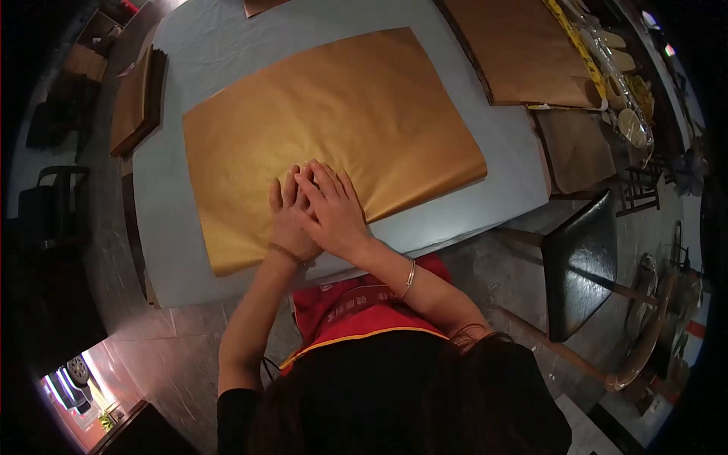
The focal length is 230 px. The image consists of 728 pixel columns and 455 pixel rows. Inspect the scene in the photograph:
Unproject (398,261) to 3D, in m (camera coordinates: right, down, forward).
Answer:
(0.048, 0.045, 0.315)

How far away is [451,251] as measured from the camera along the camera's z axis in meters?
0.918

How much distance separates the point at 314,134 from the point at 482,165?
276 mm

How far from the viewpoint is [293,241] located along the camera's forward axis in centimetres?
33.5

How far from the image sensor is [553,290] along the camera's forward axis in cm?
47.7

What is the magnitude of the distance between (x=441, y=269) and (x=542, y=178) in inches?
11.73

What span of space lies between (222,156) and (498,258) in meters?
1.014

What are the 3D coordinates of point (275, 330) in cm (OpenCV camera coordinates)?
(-39.5, 45.9, 91.9)

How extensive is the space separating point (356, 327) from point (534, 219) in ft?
3.417

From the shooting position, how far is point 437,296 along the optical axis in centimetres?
29.3

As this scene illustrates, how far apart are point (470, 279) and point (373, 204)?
756mm

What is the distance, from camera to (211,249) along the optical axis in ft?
1.120

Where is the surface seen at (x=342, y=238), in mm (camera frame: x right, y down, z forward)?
(-28, 14, 311)

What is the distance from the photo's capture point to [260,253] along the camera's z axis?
1.124 ft

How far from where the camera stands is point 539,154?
36.2 cm

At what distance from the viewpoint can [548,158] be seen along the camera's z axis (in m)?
0.363

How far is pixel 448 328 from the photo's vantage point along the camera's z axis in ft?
0.941
